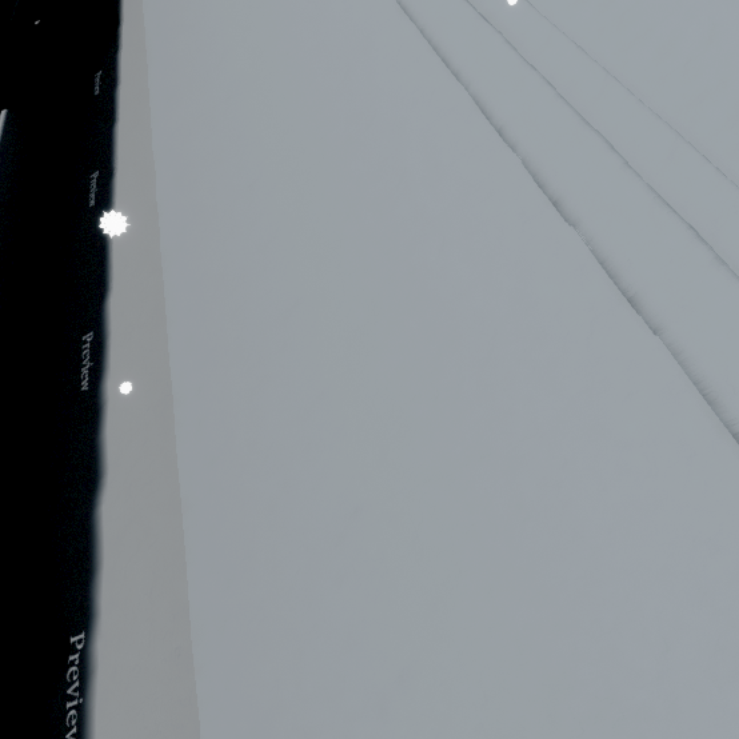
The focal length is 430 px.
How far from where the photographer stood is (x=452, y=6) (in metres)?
2.90

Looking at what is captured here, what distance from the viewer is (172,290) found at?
3.12 m

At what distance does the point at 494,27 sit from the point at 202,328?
2.77m

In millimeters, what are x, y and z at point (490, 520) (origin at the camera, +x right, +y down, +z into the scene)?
(493, 613, 1763)

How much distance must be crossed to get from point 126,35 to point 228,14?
3682mm

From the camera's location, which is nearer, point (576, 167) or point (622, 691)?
point (622, 691)

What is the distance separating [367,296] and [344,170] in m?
1.03

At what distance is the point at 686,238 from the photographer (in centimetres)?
178

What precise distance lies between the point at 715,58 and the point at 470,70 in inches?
53.3

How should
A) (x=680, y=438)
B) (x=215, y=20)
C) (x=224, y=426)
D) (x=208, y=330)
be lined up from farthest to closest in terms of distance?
(x=215, y=20)
(x=208, y=330)
(x=224, y=426)
(x=680, y=438)

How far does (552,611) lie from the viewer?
1589mm

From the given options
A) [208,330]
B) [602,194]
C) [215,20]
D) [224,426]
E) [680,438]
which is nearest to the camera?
[680,438]

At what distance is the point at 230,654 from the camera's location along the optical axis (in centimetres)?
203

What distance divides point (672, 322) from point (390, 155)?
6.22 feet

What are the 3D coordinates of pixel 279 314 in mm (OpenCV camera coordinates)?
(-553, -347, 2625)

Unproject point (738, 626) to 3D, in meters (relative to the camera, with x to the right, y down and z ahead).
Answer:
(1.18, 0.81, 1.38)

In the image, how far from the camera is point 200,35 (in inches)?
175

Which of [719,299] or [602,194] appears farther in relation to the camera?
[602,194]

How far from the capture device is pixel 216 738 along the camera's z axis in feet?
6.36

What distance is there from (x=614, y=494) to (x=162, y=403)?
316cm

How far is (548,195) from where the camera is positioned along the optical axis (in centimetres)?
213

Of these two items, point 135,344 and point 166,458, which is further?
point 135,344

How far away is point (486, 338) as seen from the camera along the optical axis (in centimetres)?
203
